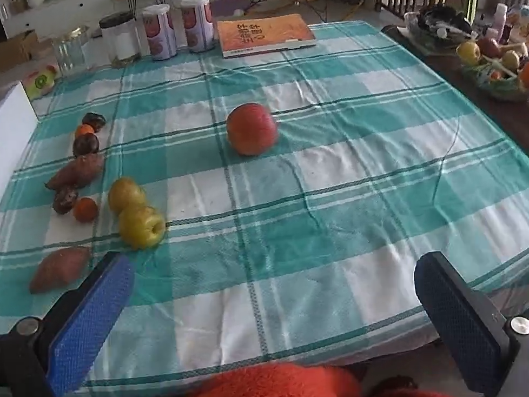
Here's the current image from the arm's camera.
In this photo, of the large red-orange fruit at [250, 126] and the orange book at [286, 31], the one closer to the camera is the large red-orange fruit.
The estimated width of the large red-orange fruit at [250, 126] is 6.4 cm.
